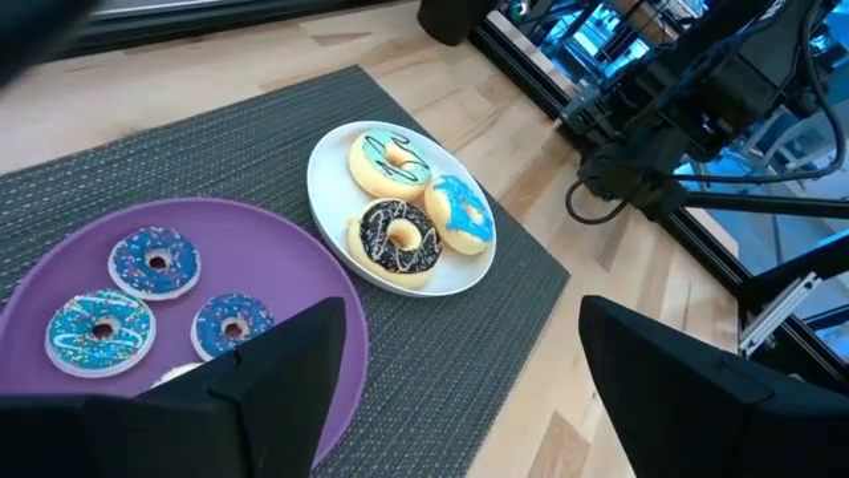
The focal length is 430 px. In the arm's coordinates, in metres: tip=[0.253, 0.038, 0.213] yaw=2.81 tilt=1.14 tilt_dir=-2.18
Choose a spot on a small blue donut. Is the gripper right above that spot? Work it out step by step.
Small blue donut: at (101, 327)
Spot straight below the gripper: below the picture
Offset right in the picture ≈ -0.106 m
Offset up in the picture ≈ 0.062 m
Picture right, in the arm's axes = (cos(yaw), sin(yaw)) = (cos(2.81), sin(2.81)) = (-0.946, 0.326)
Picture up, in the arm's axes = (-sin(yaw), cos(yaw)) = (-0.326, -0.946)
Move = offset right × picture right + offset up × picture up = -0.106 × (-0.946, 0.326) + 0.062 × (-0.326, -0.946) = (0.080, -0.093) m
Goal = tip + move = (0.253, 0.038) + (0.080, -0.093) = (0.333, -0.055) m
Length of the move = √(0.080² + (-0.093)²) = 0.123 m
Lined up (within 0.02 m)? 0.123 ≥ 0.02, so no
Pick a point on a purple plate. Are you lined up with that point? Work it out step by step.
Purple plate: at (267, 260)
Spot straight below the gripper: below the picture
Offset right in the picture ≈ -0.032 m
Offset up in the picture ≈ 0.137 m
Picture right, in the arm's axes = (cos(yaw), sin(yaw)) = (cos(2.81), sin(2.81)) = (-0.946, 0.326)
Picture up, in the arm's axes = (-sin(yaw), cos(yaw)) = (-0.326, -0.946)
Move = offset right × picture right + offset up × picture up = -0.032 × (-0.946, 0.326) + 0.137 × (-0.326, -0.946) = (-0.014, -0.140) m
Goal = tip + move = (0.253, 0.038) + (-0.014, -0.140) = (0.239, -0.102) m
Length of the move = √((-0.014)² + (-0.140)²) = 0.141 m
Lined up (within 0.02 m)? 0.141 ≥ 0.02, so no
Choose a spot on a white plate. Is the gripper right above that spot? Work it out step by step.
White plate: at (340, 199)
Spot straight below the gripper: below the picture
Offset right in the picture ≈ 0.011 m
Offset up in the picture ≈ 0.218 m
Picture right, in the arm's axes = (cos(yaw), sin(yaw)) = (cos(2.81), sin(2.81)) = (-0.946, 0.326)
Picture up, in the arm's axes = (-sin(yaw), cos(yaw)) = (-0.326, -0.946)
Move = offset right × picture right + offset up × picture up = 0.011 × (-0.946, 0.326) + 0.218 × (-0.326, -0.946) = (-0.081, -0.203) m
Goal = tip + move = (0.253, 0.038) + (-0.081, -0.203) = (0.172, -0.165) m
Length of the move = √((-0.081)² + (-0.203)²) = 0.219 m
Lined up (within 0.02 m)? 0.219 ≥ 0.02, so no
